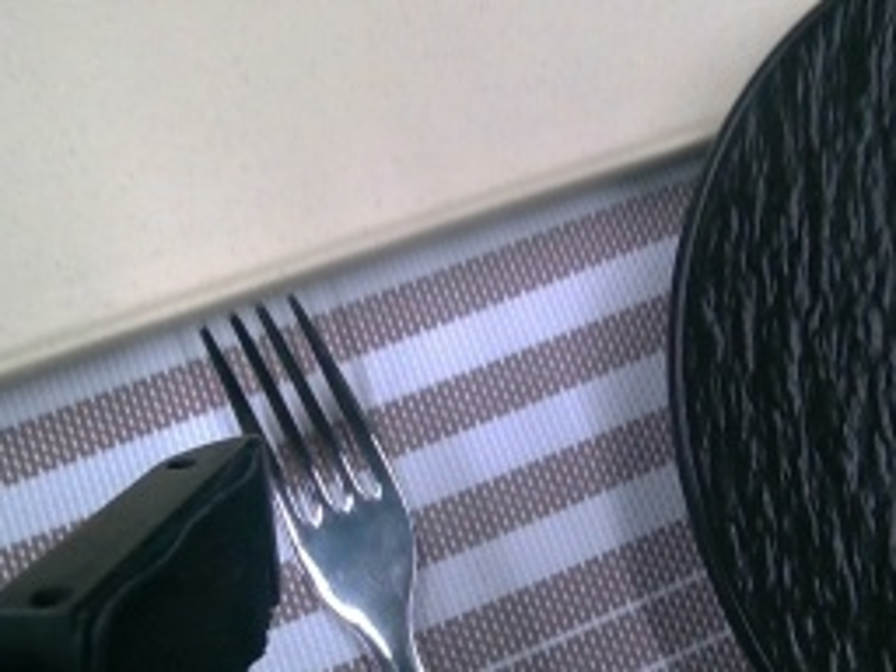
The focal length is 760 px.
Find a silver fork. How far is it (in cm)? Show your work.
Position in the image: (344, 516)
Opposite edges: (320, 598), (416, 555)
Size in pixels = √((416 − 320)² + (598 − 555)²) = 105 px
Actual size ≈ 2.0 cm
Depth = focal length × actual size ÷ size in pixels = 760 × 2.0 ÷ 105 = 14.5 cm
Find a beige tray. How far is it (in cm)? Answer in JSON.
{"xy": [82, 166], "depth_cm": 15.7}
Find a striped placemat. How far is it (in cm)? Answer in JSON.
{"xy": [495, 327], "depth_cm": 16.2}
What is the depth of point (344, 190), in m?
0.16
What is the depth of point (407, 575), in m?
0.15
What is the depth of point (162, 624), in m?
0.07
